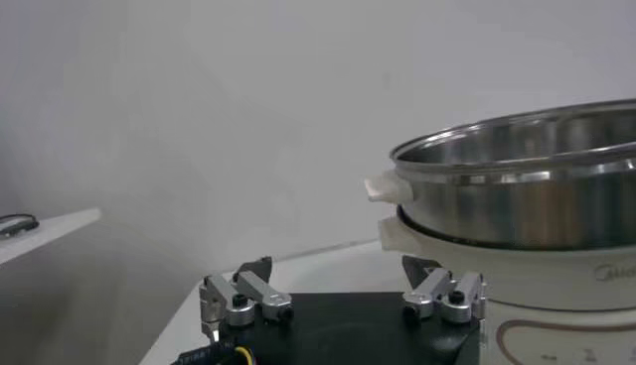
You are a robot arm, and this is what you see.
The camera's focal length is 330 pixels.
Q1. How far is the point at (527, 265) from me, looking through this camera?
A1. 10.1 inches

Q2. What's the distance from my viewpoint to the point at (162, 62)?
A2. 24.1 inches

Q3. Report the point-to-point distance between the point at (374, 114) and the point at (527, 265).
A3. 17.4 inches

Q4. Looking at this photo, what's the depth of the point at (261, 320)?
A4. 6.5 inches

Q5. What is the distance between the camera and the point at (420, 60)?
A5. 24.5 inches

Q6. Estimate how far from the lens the point at (374, 114) is.
A6. 25.4 inches

